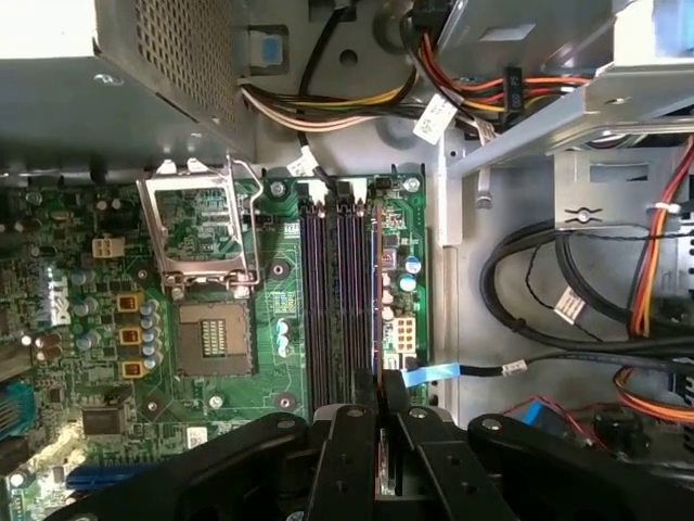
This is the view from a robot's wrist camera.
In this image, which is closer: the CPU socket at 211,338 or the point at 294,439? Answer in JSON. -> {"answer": "point at 294,439"}
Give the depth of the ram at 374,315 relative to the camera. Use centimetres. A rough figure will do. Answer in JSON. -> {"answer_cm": 23}
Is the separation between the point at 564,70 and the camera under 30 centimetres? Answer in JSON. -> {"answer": true}
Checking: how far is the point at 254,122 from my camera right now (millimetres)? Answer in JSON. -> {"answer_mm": 234}
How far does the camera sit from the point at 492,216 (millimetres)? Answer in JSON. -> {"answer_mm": 246}
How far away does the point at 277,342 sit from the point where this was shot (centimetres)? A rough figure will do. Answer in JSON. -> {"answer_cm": 24}
